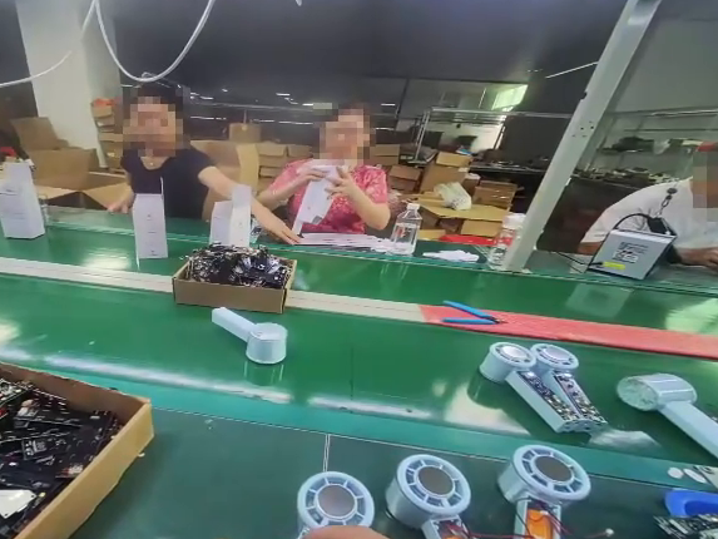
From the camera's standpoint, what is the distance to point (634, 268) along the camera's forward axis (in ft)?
4.188

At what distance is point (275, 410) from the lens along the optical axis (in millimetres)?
458

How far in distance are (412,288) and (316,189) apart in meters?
0.509

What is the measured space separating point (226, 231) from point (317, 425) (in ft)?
1.855

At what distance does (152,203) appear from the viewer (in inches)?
32.69

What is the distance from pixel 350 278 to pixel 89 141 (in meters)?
5.459

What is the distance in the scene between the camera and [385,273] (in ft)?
4.185

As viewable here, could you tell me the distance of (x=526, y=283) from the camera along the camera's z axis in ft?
4.269

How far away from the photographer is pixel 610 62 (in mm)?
873

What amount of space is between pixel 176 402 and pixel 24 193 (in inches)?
34.34

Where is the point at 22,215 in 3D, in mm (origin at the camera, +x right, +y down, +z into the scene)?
(-842, -185, 847)

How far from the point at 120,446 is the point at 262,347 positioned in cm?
24.3

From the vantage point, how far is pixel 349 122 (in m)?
1.306

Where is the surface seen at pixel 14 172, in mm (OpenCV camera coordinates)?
(-883, -337, 864)

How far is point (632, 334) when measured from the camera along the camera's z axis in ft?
2.946

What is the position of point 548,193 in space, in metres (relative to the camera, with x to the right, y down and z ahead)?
(0.423, -0.233, 1.028)

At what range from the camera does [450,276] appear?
125.9 cm
